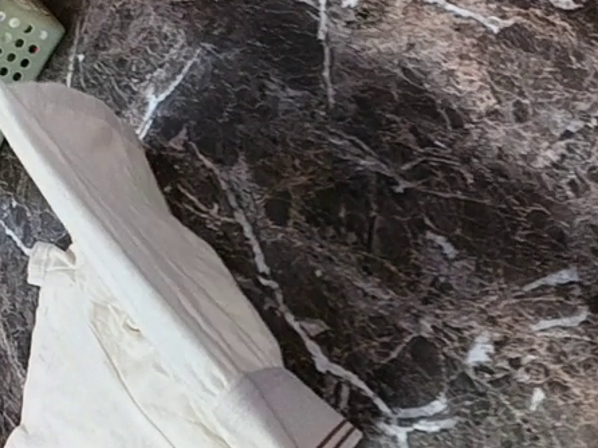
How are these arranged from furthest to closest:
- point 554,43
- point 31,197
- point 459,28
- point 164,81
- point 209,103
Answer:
point 31,197 > point 164,81 > point 209,103 > point 459,28 > point 554,43

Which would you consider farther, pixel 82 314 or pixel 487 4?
pixel 82 314

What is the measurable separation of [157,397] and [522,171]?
0.218 metres

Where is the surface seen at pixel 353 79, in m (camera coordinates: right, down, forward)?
(0.026, -0.071, 0.217)

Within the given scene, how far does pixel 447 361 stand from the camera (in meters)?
0.175

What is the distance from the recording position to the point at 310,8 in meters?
0.237

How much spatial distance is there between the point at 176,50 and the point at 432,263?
0.695ft

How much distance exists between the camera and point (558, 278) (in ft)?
0.525

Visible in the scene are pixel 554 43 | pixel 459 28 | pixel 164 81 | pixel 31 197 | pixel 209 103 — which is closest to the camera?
pixel 554 43

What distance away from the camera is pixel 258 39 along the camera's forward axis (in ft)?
0.822

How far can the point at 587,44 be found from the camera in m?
0.166

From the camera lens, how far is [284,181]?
0.739 ft

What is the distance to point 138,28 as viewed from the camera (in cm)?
30.7

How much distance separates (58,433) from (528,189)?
334 mm

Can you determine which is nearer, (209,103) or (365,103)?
(365,103)

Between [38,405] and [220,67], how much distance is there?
28.0cm

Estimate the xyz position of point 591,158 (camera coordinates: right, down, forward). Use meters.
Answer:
(0.119, -0.029, 0.160)

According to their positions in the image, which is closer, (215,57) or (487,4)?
(487,4)

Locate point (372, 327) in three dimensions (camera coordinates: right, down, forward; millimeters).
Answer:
(32, 45, 193)

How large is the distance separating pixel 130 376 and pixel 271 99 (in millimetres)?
178

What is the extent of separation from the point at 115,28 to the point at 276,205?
221mm

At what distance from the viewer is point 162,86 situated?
28.1 cm

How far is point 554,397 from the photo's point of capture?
5.97 inches
